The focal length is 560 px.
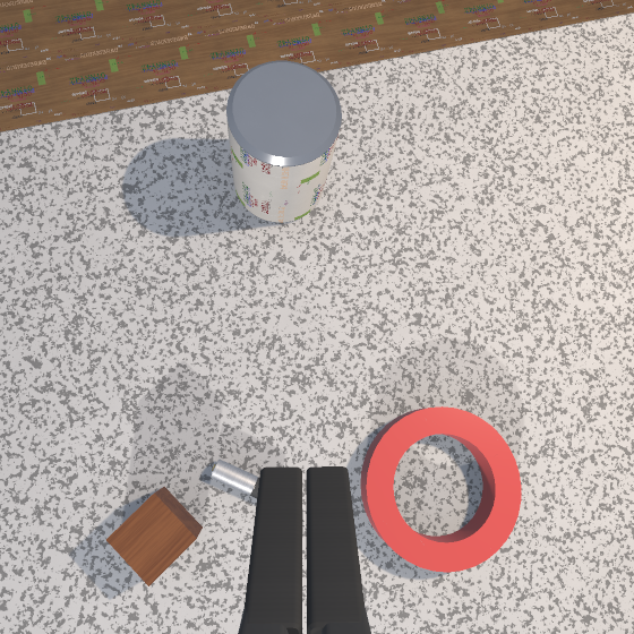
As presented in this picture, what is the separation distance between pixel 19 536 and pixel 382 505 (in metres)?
0.256

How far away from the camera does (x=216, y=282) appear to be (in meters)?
0.444

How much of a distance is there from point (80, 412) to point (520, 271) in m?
0.365

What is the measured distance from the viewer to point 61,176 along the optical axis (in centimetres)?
44.8

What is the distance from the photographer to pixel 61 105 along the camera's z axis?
1.184m

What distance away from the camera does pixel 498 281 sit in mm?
468

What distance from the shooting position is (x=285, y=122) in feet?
1.168

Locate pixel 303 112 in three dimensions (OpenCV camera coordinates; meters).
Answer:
(-0.008, -0.130, 0.359)

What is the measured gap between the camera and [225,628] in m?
0.399

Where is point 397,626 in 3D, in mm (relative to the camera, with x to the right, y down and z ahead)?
(59, 225, 410)

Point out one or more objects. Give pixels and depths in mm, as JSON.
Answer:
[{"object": "battery", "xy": [236, 478], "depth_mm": 405}, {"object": "block", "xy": [155, 536], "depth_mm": 367}, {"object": "can", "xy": [282, 138], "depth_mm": 354}]

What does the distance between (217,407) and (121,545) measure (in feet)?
0.371

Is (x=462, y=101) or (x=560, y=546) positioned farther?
(x=462, y=101)

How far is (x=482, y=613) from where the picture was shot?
0.418m

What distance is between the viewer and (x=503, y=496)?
0.412 metres

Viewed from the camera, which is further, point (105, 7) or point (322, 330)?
point (105, 7)

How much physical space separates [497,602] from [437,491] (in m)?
0.091
